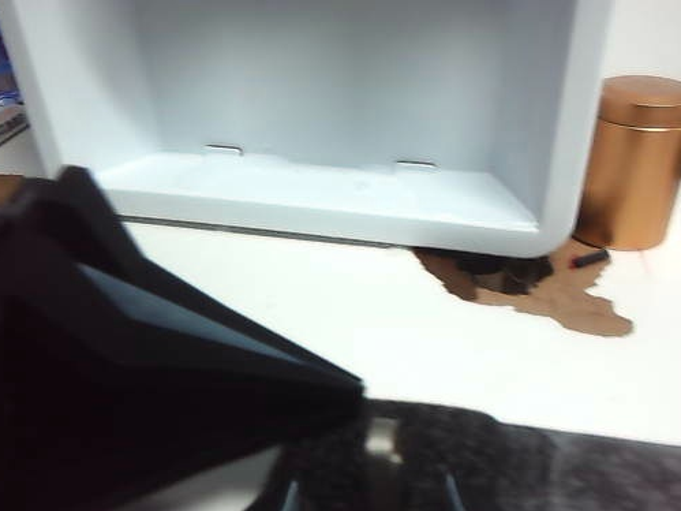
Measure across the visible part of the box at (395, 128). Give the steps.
Physical span: about 24.1 cm
Endpoints: (34, 128), (591, 128)
Apparent span = 591 - 34 = 557 px
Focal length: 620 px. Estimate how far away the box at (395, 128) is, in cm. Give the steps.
Depth = focal length * physical span / apparent span = 620 * 24.1 / 557 = 26.8 cm
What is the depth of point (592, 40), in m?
0.206
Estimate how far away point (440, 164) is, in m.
0.292
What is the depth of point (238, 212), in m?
0.285
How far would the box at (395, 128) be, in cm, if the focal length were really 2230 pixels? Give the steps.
Depth = focal length * physical span / apparent span = 2230 * 24.1 / 557 = 96.5 cm
